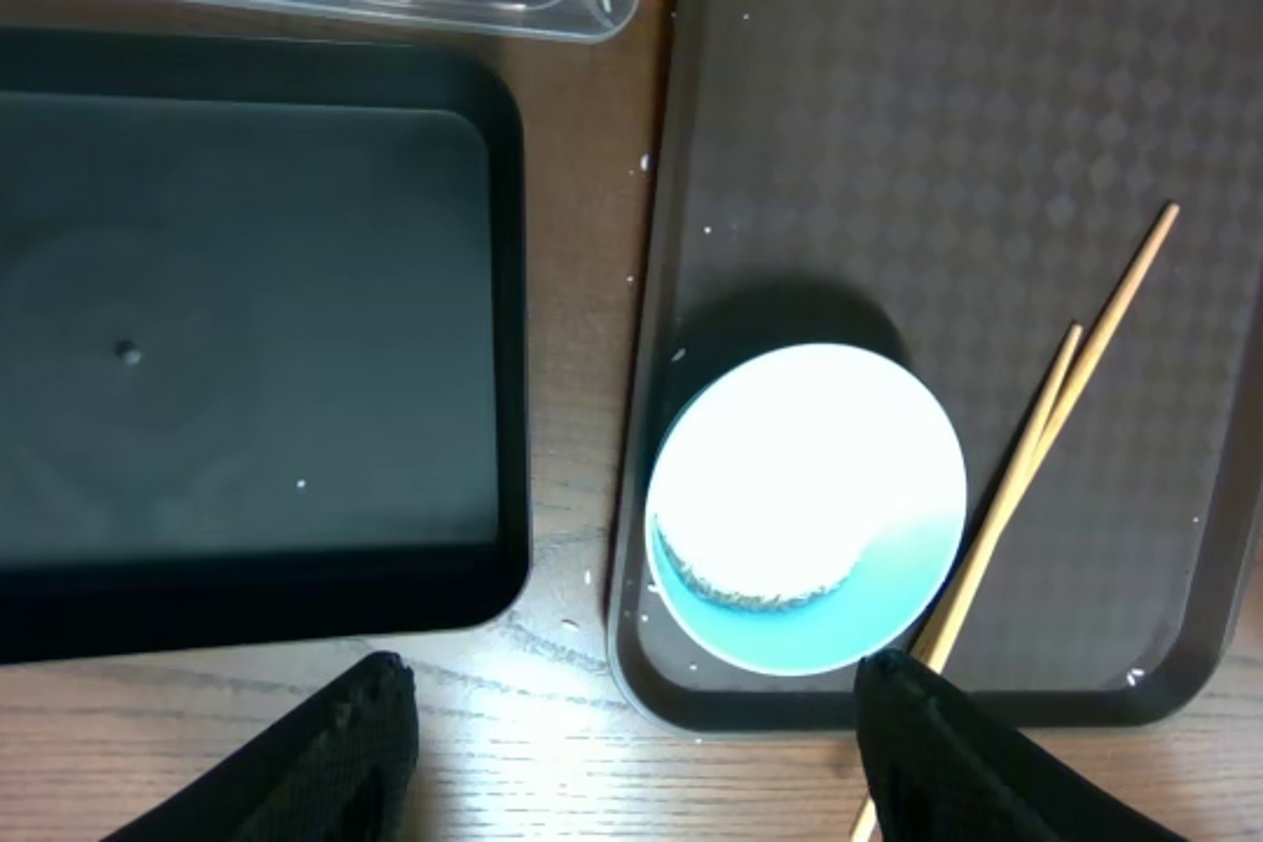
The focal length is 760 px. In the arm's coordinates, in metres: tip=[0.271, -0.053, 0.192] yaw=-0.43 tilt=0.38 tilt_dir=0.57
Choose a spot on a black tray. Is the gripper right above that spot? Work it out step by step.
Black tray: at (929, 153)
Going straight down, the gripper lands at: (520, 446)
Error right in the picture ≈ 0.163 m
Error up in the picture ≈ 0.112 m
Picture right, in the arm's axes = (cos(yaw), sin(yaw)) = (cos(-0.43), sin(-0.43)) = (0.909, -0.417)
Picture up, in the arm's axes = (-sin(yaw), cos(yaw)) = (0.417, 0.909)
Move = error right * picture right + error up * picture up = 0.163 * (0.909, -0.417) + 0.112 * (0.417, 0.909) = (0.195, 0.034) m
New position = tip + move = (0.271, -0.053) + (0.195, 0.034) = (0.466, -0.019) m
Distance to move = sqrt(0.195^2 + 0.034^2) = 0.198 m
Lined up (within 0.02 m)? 0.198 >= 0.02, so no
